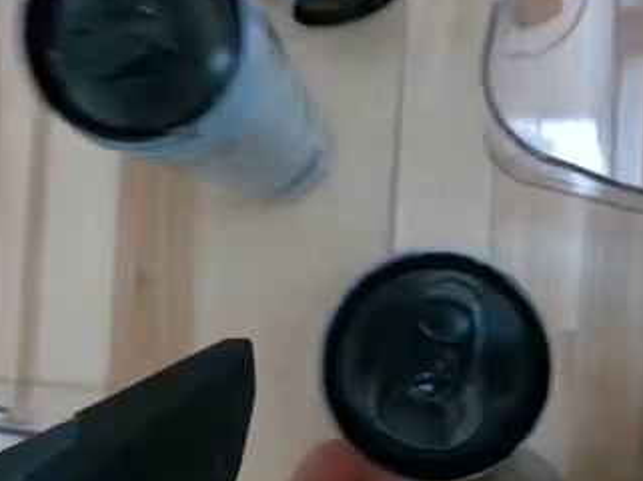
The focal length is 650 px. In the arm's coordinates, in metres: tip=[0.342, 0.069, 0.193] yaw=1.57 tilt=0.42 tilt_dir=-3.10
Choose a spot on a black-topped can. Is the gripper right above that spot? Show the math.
Black-topped can: pixel (433, 365)
Spot straight below the gripper: (461, 350)
Gap right in the picture ≈ -0.006 m
Gap up in the picture ≈ -0.004 m
Picture right, in the arm's axes = (cos(yaw), sin(yaw)) = (cos(1.57), sin(1.57)) = (0.001, 1.000)
Picture up, in the arm's axes = (-sin(yaw), cos(yaw)) = (-1.000, 0.001)
Move = gap right · picture right + gap up · picture up = -0.006 · (0.001, 1.000) + (-0.004) · (-1.000, 0.001) = (0.004, -0.006) m
Target = tip + move = (0.342, 0.069) + (0.004, -0.006) = (0.346, 0.063) m
Length of the move = √(0.004² + (-0.006)²) = 0.007 m
Lined up (within 0.02 m)? 0.007 < 0.02, so yes
